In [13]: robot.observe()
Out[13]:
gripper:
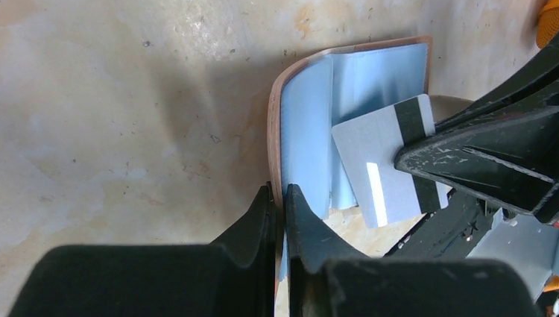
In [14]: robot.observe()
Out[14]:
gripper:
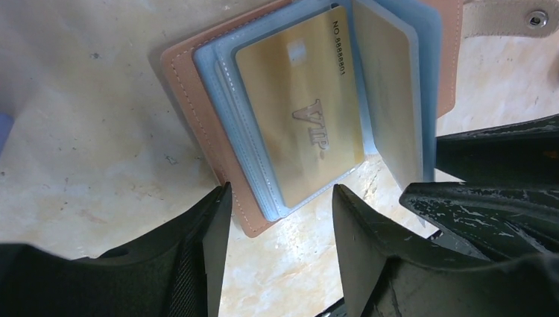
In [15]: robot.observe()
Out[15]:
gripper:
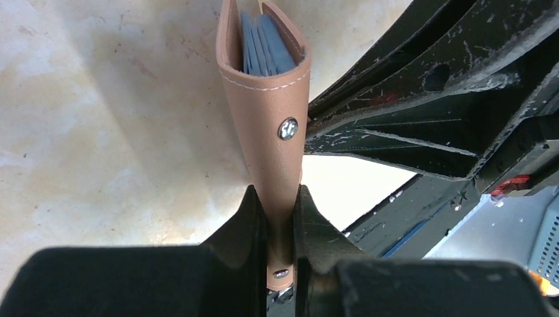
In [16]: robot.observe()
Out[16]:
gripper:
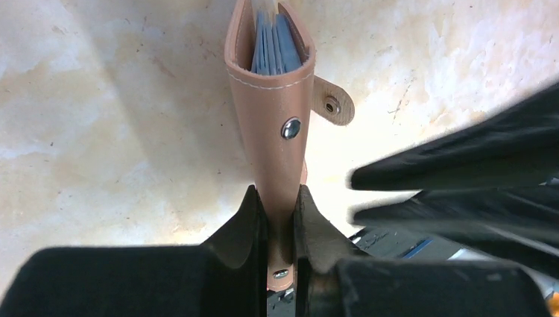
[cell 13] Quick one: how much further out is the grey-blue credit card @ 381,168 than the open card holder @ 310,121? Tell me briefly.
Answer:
2.5 cm.
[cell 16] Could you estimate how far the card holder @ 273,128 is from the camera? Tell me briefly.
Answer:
Maybe 8.5 cm.
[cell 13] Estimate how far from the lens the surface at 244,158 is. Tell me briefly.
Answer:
16.3 cm.
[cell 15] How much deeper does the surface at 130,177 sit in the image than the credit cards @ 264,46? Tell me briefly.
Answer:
About 4.4 cm.
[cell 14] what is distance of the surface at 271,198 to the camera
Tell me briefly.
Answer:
It's roughly 16.1 cm from the lens.
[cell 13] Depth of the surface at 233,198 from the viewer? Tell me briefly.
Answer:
I'd estimate 16.7 cm.
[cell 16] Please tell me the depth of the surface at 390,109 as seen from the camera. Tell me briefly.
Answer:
It's about 22.0 cm away.
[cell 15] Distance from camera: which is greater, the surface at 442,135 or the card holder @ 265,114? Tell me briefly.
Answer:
The surface at 442,135, by depth.
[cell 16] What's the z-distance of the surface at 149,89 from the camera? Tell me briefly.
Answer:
Roughly 13.7 cm from the viewpoint.
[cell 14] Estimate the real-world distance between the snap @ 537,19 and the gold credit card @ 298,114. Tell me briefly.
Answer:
14.5 cm or so.
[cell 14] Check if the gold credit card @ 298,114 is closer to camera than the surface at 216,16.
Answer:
Nope
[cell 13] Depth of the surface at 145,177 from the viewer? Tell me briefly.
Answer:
13.7 cm.
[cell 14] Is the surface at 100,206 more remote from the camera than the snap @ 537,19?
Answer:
Nope
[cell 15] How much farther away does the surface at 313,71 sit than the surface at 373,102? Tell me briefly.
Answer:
The surface at 313,71 is farther by 6.6 cm.
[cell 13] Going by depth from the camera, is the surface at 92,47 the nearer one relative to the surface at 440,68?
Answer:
Yep
